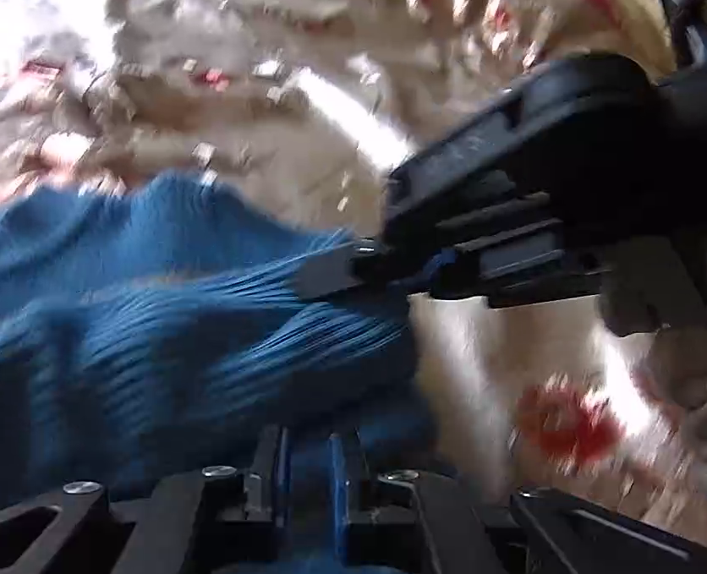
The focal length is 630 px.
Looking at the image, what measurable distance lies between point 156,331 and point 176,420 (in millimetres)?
29

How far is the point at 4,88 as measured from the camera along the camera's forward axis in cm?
37.9

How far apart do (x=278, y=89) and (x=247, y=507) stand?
1.287 ft

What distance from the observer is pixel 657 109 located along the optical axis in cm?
13.6

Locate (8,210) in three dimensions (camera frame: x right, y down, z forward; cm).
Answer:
(-16.2, -3.7, 26.4)

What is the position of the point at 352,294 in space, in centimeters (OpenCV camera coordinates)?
(0.0, 0.3, 22.1)

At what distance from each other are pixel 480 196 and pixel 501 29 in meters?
0.60

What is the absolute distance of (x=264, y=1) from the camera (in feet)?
2.05

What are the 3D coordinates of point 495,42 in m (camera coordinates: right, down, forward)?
(0.167, -0.283, 0.682)

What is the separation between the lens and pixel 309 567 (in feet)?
0.59

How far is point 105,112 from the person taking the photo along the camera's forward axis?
37.6 cm

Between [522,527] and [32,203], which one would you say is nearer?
[522,527]

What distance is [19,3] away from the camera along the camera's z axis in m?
0.55

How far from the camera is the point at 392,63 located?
570mm

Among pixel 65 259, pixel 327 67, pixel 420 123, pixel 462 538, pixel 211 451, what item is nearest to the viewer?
pixel 462 538

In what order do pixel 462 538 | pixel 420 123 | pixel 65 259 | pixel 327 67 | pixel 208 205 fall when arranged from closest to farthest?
pixel 462 538 → pixel 65 259 → pixel 208 205 → pixel 420 123 → pixel 327 67

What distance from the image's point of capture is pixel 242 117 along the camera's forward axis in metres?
0.41

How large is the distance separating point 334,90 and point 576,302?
0.24 metres

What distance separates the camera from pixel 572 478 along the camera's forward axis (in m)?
0.24

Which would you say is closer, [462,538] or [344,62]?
[462,538]

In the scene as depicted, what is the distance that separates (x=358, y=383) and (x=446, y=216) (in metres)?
0.07

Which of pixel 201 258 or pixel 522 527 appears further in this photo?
pixel 201 258

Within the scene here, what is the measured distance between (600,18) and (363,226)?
0.51 m
